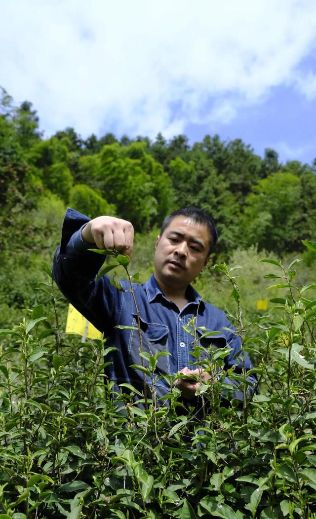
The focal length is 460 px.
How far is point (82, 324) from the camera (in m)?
3.469
